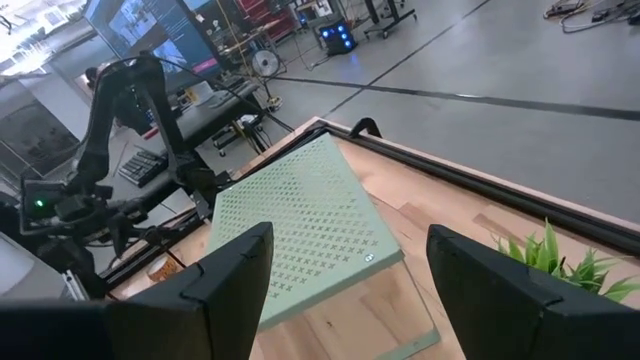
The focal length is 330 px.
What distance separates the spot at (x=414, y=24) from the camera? 4.74 m
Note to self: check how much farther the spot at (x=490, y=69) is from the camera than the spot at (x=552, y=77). 0.49 m
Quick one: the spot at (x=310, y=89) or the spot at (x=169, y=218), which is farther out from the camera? The spot at (x=310, y=89)
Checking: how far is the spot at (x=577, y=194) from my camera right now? 1.47 m
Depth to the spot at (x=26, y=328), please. 0.04 m
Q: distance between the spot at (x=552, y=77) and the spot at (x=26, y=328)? 2.87 m
